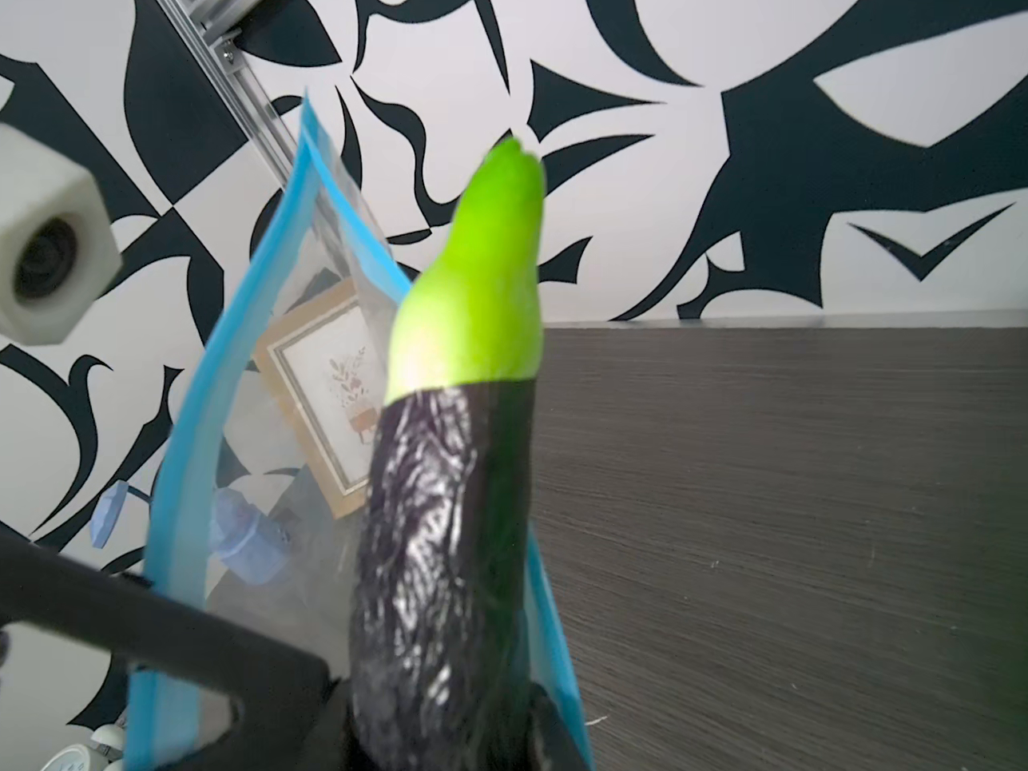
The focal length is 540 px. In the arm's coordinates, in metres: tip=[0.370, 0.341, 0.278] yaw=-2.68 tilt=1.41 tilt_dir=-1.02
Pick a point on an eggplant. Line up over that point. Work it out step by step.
Eggplant: at (438, 640)
Going straight down, the gripper lands at: (448, 709)
Error right in the image: about 0.016 m
Error up in the image: about -0.009 m, ignoring height (the point only appears above the landing spot because of the viewpoint)
Image right, in the arm's axes = (cos(yaw), sin(yaw)) = (cos(-2.68), sin(-2.68)) = (-0.895, -0.445)
Image up, in the arm's axes = (-sin(yaw), cos(yaw)) = (0.445, -0.895)
Move = error right * image right + error up * image up = 0.016 * (-0.895, -0.445) + (-0.009) * (0.445, -0.895) = (-0.018, 0.001) m
Goal = tip + move = (0.370, 0.341) + (-0.018, 0.001) = (0.352, 0.342) m
Distance to move = sqrt((-0.018)^2 + 0.001^2) = 0.018 m
Lined up before the move (within 0.02 m)? 0.018 < 0.02, so yes
